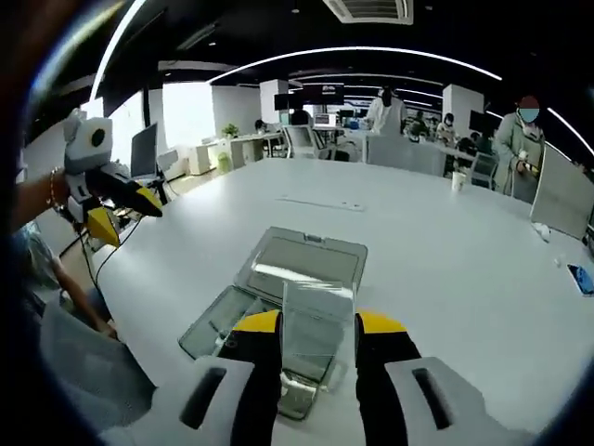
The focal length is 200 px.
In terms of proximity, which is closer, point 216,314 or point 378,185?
point 216,314

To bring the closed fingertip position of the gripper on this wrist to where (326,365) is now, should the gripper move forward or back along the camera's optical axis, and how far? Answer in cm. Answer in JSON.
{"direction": "forward", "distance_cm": 5.0}

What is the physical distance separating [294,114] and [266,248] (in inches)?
87.43

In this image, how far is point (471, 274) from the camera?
0.956 feet

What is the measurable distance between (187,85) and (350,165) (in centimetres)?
522.4

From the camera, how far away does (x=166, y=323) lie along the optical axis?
8.64 inches

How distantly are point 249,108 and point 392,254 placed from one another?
6800 millimetres

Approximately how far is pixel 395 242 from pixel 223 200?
0.575m

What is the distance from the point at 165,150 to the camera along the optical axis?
342.4 centimetres

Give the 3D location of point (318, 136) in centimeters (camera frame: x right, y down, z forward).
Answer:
(9.4, -108.8, 221.9)

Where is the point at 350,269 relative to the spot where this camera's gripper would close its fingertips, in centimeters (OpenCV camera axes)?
(4.1, 0.4, 12.6)

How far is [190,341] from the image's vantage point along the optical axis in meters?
0.169

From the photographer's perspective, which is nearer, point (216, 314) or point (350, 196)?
point (216, 314)

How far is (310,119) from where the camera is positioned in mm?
2115

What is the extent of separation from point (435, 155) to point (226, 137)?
14.987 feet

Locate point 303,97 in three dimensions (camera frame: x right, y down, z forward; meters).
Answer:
(-0.131, -2.076, 2.687)

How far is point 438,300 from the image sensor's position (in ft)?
0.843

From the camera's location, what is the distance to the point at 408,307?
0.841ft

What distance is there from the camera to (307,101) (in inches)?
106.58

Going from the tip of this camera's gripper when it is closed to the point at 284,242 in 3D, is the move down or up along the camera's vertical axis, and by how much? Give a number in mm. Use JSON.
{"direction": "up", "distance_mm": 28}

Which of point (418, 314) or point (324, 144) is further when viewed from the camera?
point (324, 144)

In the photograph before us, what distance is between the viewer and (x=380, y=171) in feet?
3.134

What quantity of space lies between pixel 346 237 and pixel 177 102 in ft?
17.543

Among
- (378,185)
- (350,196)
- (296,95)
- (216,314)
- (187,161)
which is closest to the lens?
(216,314)

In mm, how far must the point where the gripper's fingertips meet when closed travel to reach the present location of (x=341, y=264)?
138

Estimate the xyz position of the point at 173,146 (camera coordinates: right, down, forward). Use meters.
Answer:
(-3.329, -1.903, 3.574)

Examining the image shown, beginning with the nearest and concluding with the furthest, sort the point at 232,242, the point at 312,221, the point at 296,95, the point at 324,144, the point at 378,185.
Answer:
the point at 232,242, the point at 312,221, the point at 378,185, the point at 324,144, the point at 296,95
